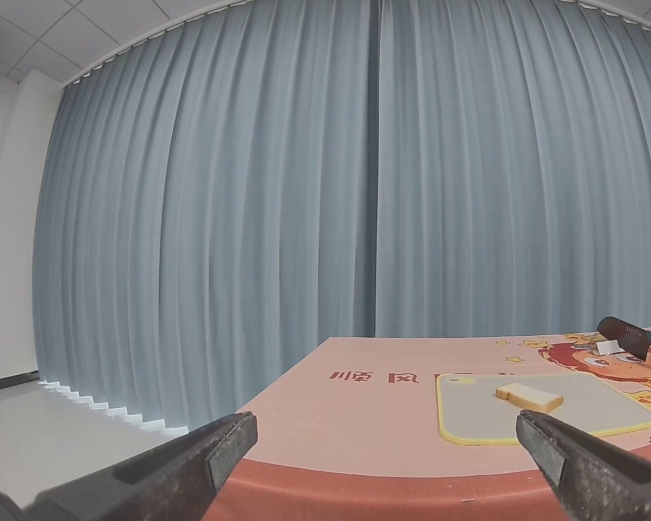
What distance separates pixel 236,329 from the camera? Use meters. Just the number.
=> 1.41
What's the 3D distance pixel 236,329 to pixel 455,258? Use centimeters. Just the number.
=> 112
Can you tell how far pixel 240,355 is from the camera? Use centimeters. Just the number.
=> 140
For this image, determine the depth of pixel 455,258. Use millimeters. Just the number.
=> 1168
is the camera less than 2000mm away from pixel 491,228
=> yes
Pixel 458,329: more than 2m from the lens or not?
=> no
